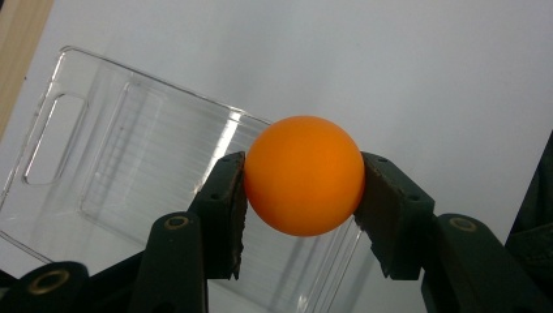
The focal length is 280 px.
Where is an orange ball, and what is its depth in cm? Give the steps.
Pixel: (304, 167)
Edges: (244, 176), (363, 176)
Size in pixels = 363 − 244 = 119 px
Physical size ≈ 3.4 cm
Depth = focal length × physical size / size in pixels = 280 × 3.4 / 119 = 8.0 cm
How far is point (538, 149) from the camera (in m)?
0.233
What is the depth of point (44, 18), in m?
0.324
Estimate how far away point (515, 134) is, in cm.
23.5
